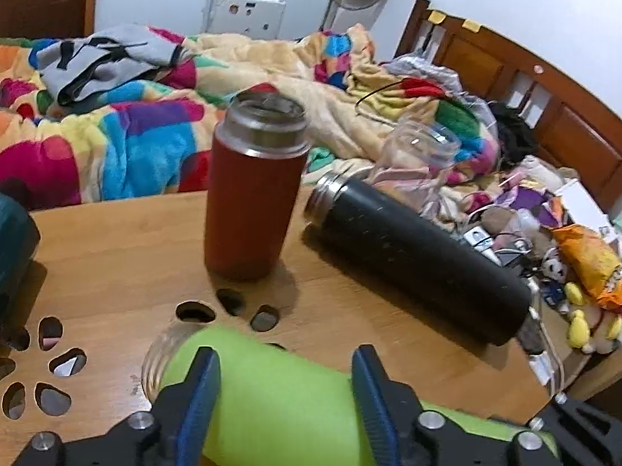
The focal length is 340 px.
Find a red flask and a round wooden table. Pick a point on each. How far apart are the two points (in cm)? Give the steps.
Red flask: pixel (250, 193), depth ≈ 19.7 cm
Round wooden table: pixel (131, 242), depth ≈ 25.9 cm
Gap in the image plane ≈ 10.8 cm
Depth gap = 25.9 − 19.7 = 6.2 cm
Distance = √(gap in the image plane² + depth gap²) = √(10.8² + 6.2²) = 12.5 cm
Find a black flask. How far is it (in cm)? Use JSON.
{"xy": [415, 265], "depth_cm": 25.7}
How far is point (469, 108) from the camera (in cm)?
74.3
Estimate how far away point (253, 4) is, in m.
1.31
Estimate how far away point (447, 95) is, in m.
0.71
